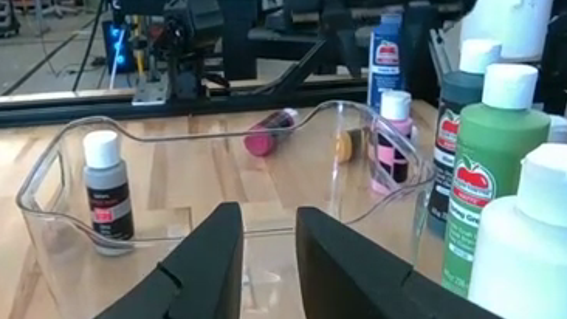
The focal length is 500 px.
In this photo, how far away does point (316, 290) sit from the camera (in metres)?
0.090

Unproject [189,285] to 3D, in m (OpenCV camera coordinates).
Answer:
(-0.013, 0.017, 0.069)

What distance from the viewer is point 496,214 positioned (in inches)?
8.53

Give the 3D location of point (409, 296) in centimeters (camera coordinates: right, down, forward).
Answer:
(1.6, 1.8, 6.9)

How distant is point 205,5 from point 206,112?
0.158 meters

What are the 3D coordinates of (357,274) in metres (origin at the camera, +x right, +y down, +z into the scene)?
(0.010, 0.017, 0.075)

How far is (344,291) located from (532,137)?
27.7cm

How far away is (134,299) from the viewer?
6.4 cm

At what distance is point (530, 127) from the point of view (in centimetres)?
31.6

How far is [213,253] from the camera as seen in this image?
3.15 inches

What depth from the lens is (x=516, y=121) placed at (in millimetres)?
319

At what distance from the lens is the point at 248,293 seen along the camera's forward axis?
302mm

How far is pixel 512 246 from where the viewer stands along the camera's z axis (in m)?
0.202

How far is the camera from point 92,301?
29.6 cm

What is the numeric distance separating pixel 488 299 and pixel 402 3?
352 mm
